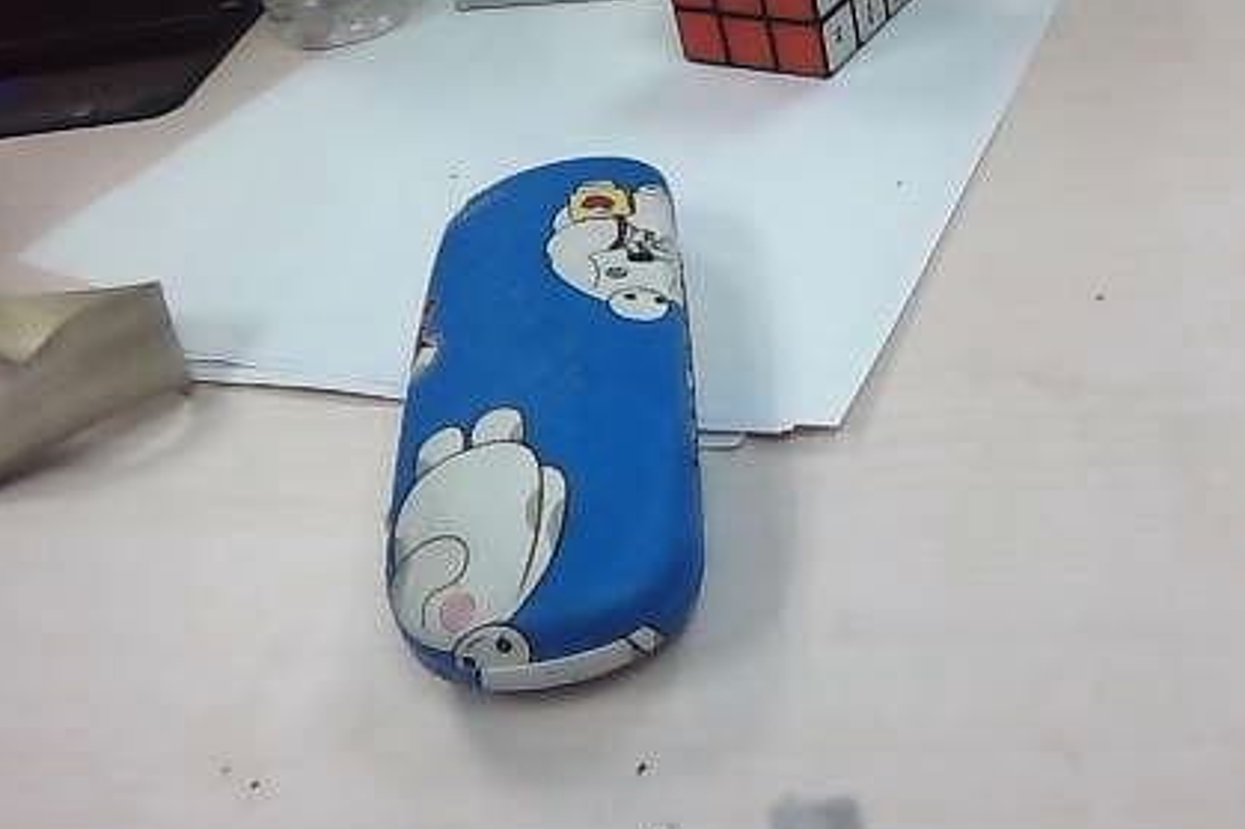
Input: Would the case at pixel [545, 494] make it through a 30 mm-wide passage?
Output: no
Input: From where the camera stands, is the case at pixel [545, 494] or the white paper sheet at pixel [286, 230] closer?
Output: the case
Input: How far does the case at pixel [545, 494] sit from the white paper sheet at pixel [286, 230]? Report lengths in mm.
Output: ~210 mm
